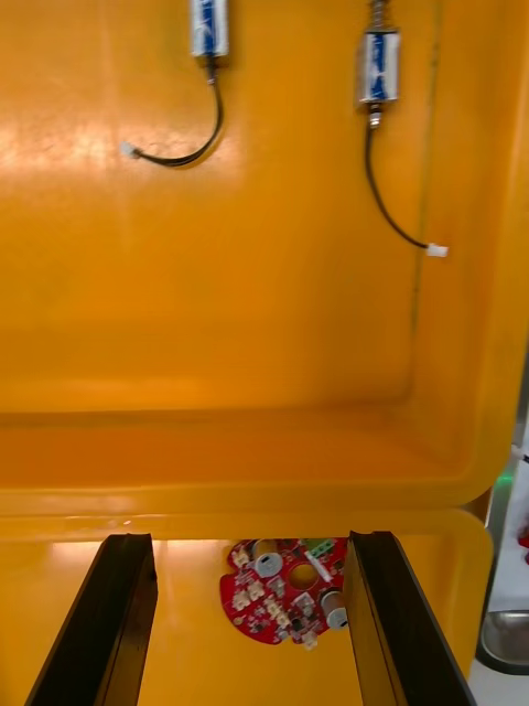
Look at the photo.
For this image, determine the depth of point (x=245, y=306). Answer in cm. ~23.1cm
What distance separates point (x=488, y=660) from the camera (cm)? ~27.2cm
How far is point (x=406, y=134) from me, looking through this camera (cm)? ~20.6cm
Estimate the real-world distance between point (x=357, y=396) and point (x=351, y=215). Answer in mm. ~99mm
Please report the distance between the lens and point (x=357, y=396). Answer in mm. ~246mm
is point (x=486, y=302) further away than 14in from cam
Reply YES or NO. NO
